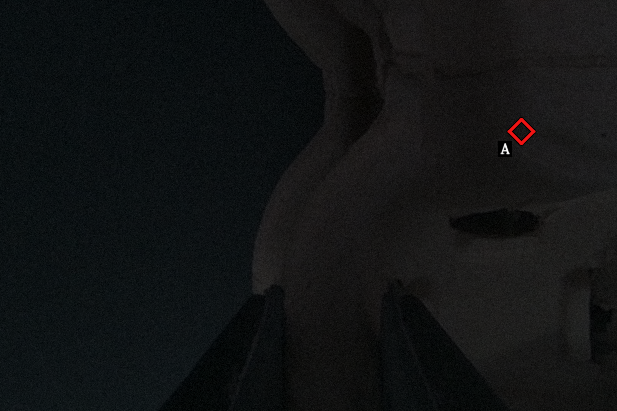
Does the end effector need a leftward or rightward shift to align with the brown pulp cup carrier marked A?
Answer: Confirmed: right.
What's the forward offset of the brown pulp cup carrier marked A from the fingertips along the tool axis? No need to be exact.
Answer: Something like 1 centimetre.
